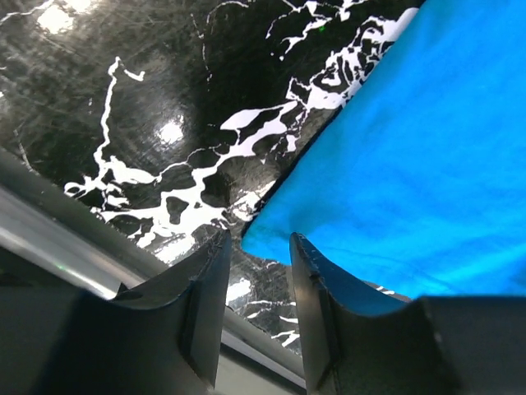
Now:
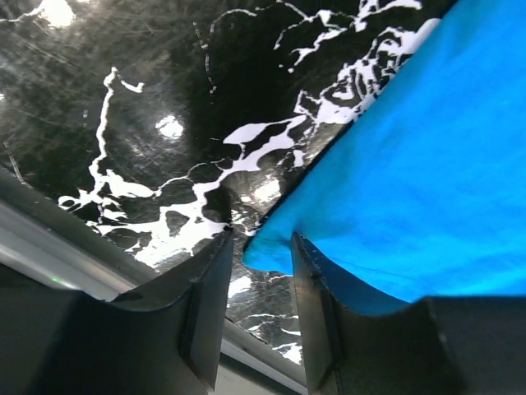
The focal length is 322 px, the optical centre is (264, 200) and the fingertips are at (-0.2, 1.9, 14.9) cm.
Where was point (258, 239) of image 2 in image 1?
[255, 226]
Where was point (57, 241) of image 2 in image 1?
[62, 231]
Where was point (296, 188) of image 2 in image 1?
[290, 173]
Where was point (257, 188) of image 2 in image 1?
[253, 173]
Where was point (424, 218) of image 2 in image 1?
[412, 201]
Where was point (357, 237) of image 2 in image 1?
[350, 221]
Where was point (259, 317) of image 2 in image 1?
[257, 304]
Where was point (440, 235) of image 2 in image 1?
[427, 218]
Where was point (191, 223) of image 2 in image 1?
[190, 208]
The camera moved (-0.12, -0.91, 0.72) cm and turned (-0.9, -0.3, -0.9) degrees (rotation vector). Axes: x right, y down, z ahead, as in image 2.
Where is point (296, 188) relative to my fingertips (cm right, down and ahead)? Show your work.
In image 1: (290, 173)
Lens distortion: small
Without the rotation = (290, 173) rotated by (0.9, 0.3, 0.9) degrees = (292, 168)
Shift in y = 168 - 188 = -20 px
Pixels from centre = 168 - 200 = -32 px
Depth = (focal length * move down - pixels from centre * move ahead) / shift = (322 * (-0.91) - (-32) * 0.72) / (-20) = (-293.02 - (-23.04)) / (-20) = -269.98 / (-20) = 13.5 cm
Right of the camera = (x - centre x) * depth / focal length = (296 - 264) * 13.5 / 322 = 1.3 cm
Down from the camera = (y - centre y) * depth / focal length = (188 - 200) * 13.5 / 322 = -0.5 cm
From the fingertips = (right, down, depth) - fingertips = (1.3, -0.5, 13.5) - (-0.2, 1.9, 14.9) = (1.5, -2.4, -1.4) cm
Is that point where the fingertips would close? no
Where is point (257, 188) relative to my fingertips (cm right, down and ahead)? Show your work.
In image 1: (253, 173)
Lens distortion: small
Without the rotation = (253, 173) rotated by (0.9, 0.3, 0.9) degrees = (255, 168)
Shift in y = 168 - 188 = -20 px
Pixels from centre = 168 - 200 = -32 px
Depth = (focal length * move down - pixels from centre * move ahead) / shift = (322 * (-0.91) - (-32) * 0.72) / (-20) = (-293.02 - (-23.04)) / (-20) = -269.98 / (-20) = 13.5 cm
Right of the camera = (x - centre x) * depth / focal length = (257 - 264) * 13.5 / 322 = -0.3 cm
Down from the camera = (y - centre y) * depth / focal length = (188 - 200) * 13.5 / 322 = -0.5 cm
From the fingertips = (right, down, depth) - fingertips = (-0.3, -0.5, 13.5) - (-0.2, 1.9, 14.9) = (-0.1, -2.4, -1.4) cm
Is that point where the fingertips would close? no
